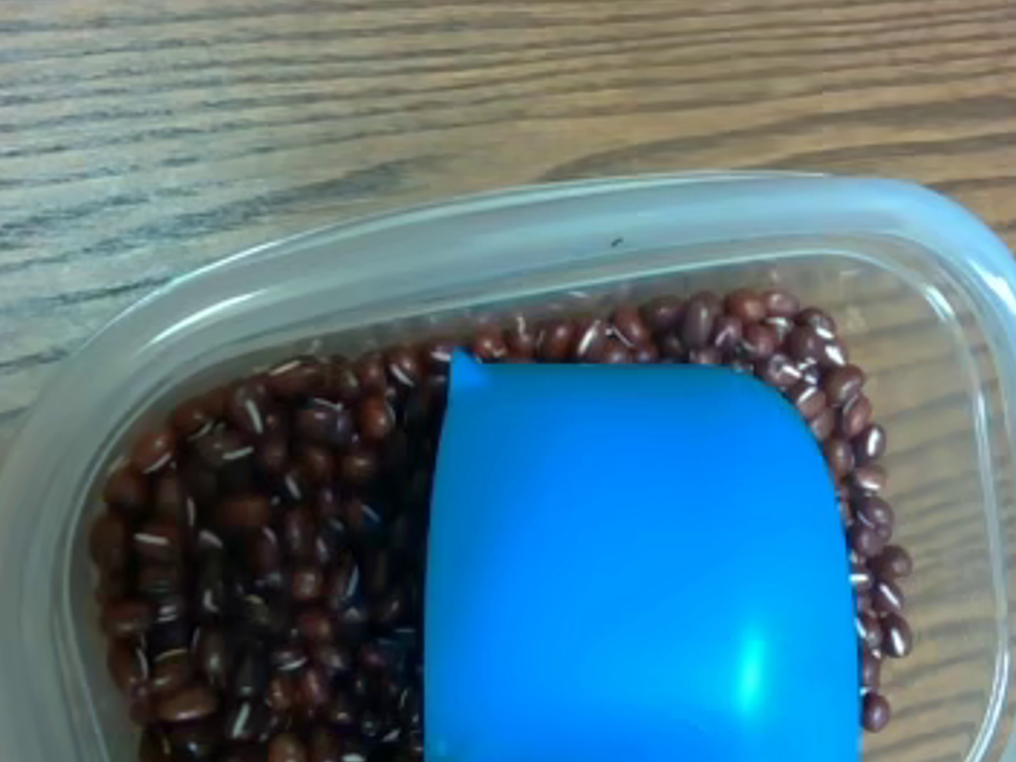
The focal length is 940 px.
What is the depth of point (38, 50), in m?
0.159
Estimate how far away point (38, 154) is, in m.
0.160
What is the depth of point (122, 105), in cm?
16.4
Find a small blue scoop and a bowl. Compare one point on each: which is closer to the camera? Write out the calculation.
Small blue scoop: at (642, 633), depth: about 10.6 cm
Bowl: at (867, 243), depth: about 14.2 cm
Compare the depths: 10.6 < 14.2
Closer to the camera: small blue scoop
